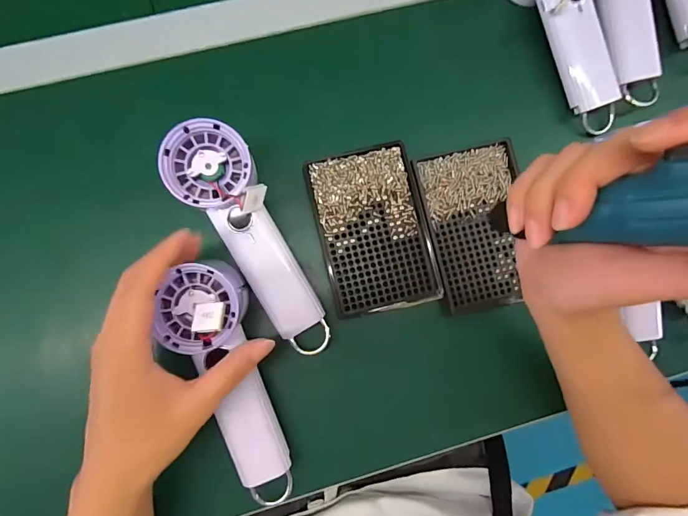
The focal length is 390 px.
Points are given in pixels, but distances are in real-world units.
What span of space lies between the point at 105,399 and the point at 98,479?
0.170 feet

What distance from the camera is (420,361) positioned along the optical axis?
1.746ft

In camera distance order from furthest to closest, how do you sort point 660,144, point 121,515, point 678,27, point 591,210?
point 678,27 → point 121,515 → point 591,210 → point 660,144

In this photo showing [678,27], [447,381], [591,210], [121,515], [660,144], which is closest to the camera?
[660,144]

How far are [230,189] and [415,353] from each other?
358 mm

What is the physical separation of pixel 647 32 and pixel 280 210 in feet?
1.452

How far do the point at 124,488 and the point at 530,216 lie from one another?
29.3 cm

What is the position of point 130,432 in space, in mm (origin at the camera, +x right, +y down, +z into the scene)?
(-135, 110, 245)

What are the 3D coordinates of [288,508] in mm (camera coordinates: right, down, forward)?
(-57, 257, 396)

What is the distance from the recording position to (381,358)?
0.536 m

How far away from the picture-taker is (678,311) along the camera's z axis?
0.340m

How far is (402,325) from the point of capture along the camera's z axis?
0.538m

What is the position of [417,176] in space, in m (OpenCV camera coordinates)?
(0.063, -0.069, 0.328)

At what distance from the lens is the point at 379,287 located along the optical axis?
328 millimetres

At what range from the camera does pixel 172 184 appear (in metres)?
0.278

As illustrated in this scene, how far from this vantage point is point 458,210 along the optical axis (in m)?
0.337

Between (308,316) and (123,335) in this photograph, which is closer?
(123,335)

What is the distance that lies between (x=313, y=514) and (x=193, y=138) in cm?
36.7

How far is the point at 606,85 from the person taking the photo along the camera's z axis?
349 millimetres

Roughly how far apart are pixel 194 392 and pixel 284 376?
0.264 metres

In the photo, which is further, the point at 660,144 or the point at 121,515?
the point at 121,515

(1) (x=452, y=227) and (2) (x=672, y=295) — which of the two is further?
(1) (x=452, y=227)

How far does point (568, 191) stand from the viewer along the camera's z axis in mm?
185
